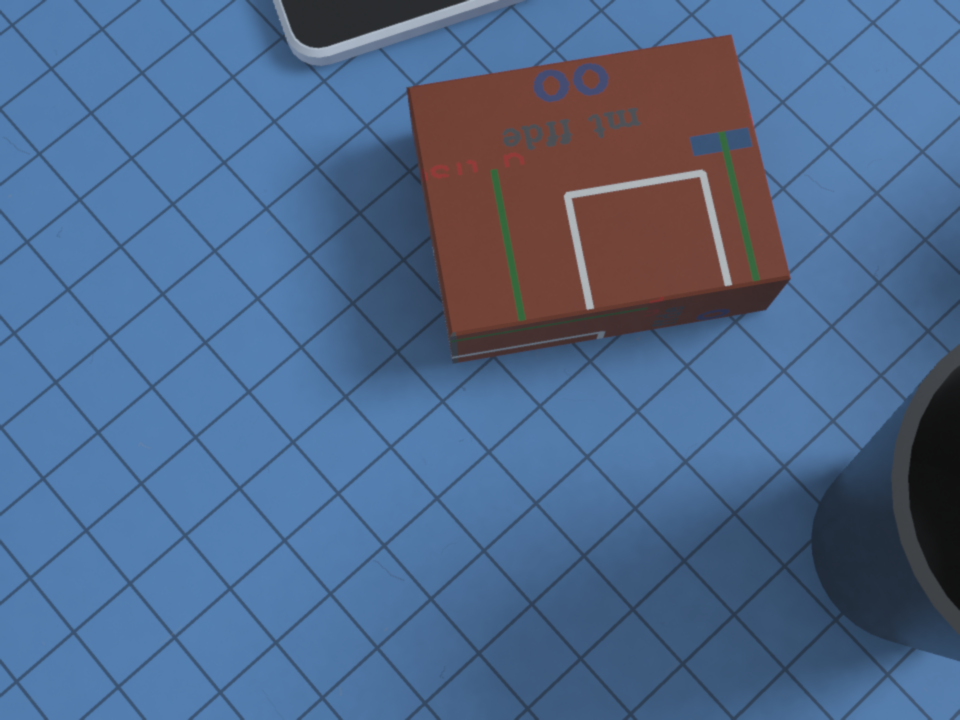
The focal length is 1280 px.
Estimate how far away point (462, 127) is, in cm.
32.5
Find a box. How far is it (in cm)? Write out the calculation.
Location: (595, 198)
Edge pixels: (429, 225), (763, 168)
Apparent span = sqrt((763 - 429)**2 + (225 - 168)**2) = 339 px
True span ~ 8.5 cm
Distance = focal length * true span / apparent span = 1280 * 8.5 / 339 = 32.1 cm
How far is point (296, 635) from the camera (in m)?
0.326
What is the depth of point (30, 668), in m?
0.324
